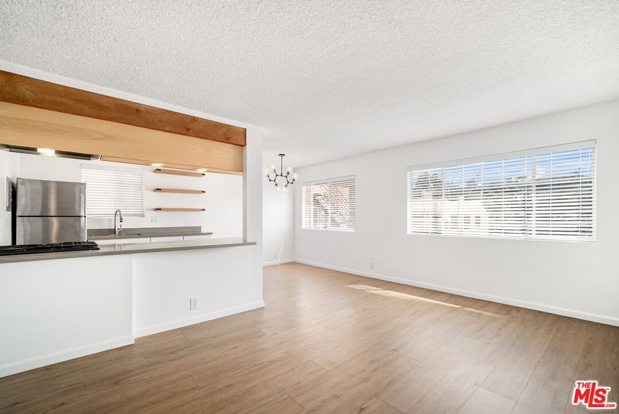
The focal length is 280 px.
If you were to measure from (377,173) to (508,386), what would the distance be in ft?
14.1

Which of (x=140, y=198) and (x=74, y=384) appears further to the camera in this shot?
(x=140, y=198)

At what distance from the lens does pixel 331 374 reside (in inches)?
92.2

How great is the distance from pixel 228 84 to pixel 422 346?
3.33 m

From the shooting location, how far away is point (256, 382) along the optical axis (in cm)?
223

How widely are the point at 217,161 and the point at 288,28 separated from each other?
2236 millimetres

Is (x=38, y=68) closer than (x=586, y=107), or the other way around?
(x=38, y=68)

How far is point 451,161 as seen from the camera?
4.80 meters

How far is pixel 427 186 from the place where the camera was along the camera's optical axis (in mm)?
5148

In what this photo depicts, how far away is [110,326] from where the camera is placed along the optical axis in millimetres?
2785

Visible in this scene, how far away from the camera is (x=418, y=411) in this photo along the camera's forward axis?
6.21ft

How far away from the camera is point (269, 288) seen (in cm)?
508

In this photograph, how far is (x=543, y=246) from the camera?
3.82 metres

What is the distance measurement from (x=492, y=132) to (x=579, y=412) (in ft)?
11.9

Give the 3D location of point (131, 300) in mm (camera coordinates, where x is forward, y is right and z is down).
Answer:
(2910, -1863, 975)

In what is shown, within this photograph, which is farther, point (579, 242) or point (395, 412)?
point (579, 242)

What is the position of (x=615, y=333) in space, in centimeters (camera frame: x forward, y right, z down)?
(310, 340, 141)

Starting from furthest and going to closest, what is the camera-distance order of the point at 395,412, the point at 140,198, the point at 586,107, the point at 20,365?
the point at 140,198 → the point at 586,107 → the point at 20,365 → the point at 395,412

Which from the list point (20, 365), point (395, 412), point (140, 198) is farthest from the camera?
point (140, 198)

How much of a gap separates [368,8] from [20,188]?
475cm

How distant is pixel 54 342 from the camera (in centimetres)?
251

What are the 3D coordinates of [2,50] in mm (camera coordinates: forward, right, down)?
(2230, -2462, -1253)

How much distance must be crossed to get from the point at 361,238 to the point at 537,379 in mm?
4056
